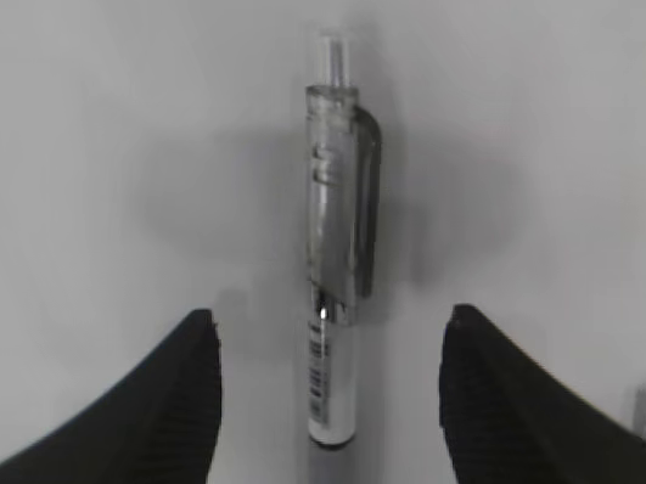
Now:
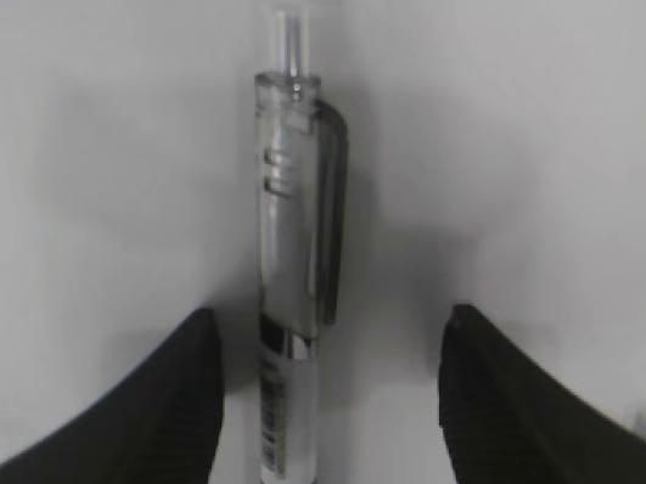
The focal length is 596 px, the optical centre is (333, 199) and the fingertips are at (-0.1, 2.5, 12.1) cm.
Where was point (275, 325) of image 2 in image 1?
[320, 292]
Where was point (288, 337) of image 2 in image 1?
[332, 304]
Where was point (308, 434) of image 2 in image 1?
[348, 392]
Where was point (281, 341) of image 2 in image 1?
[325, 306]
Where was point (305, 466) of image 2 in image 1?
[346, 419]
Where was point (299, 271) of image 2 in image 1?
[341, 248]
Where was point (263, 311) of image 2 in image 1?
[310, 280]
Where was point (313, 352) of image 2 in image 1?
[352, 319]
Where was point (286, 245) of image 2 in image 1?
[330, 225]
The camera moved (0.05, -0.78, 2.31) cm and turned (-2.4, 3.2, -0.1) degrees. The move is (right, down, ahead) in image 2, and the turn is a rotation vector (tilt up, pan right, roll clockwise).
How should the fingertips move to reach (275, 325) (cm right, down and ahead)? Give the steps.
Same point in image 1: (320, 292)
Lens distortion: small
Corrected for the turn = (320, 292) rotated by (2.4, -3.2, 0.1) degrees = (287, 267)
Parallax in y = 267 - 325 = -58 px
Pixels from centre = 267 - 199 = 68 px
Depth = (focal length * move down - pixels from centre * move ahead) / parallax = (596 * (-0.78) - 68 * 2.31) / (-58) = (-464.88 - 157.08) / (-58) = -621.96 / (-58) = 10.7 cm
Right of the camera = (x - centre x) * depth / focal length = (275 - 333) * 10.7 / 596 = -1.0 cm
Down from the camera = (y - centre y) * depth / focal length = (325 - 199) * 10.7 / 596 = 2.3 cm
Offset = (right, down, depth) - fingertips = (-1.0, 2.3, 10.7) - (-0.1, 2.5, 12.1) = (-0.9, -0.2, -1.4) cm
Would closing now pinch that exact spot? yes
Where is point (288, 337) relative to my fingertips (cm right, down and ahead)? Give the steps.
Same point in image 1: (332, 304)
Lens distortion: small
Corrected for the turn = (332, 304) rotated by (2.4, -3.2, 0.1) degrees = (299, 279)
Parallax in y = 279 - 337 = -58 px
Pixels from centre = 279 - 199 = 80 px
Depth = (focal length * move down - pixels from centre * move ahead) / parallax = (596 * (-0.78) - 80 * 2.31) / (-58) = (-464.88 - 184.8) / (-58) = -649.68 / (-58) = 11.2 cm
Right of the camera = (x - centre x) * depth / focal length = (288 - 333) * 11.2 / 596 = -0.8 cm
Down from the camera = (y - centre y) * depth / focal length = (337 - 199) * 11.2 / 596 = 2.6 cm
Offset = (right, down, depth) - fingertips = (-0.8, 2.6, 11.2) - (-0.1, 2.5, 12.1) = (-0.7, 0.1, -0.9) cm
Would closing now pinch that exact spot? yes
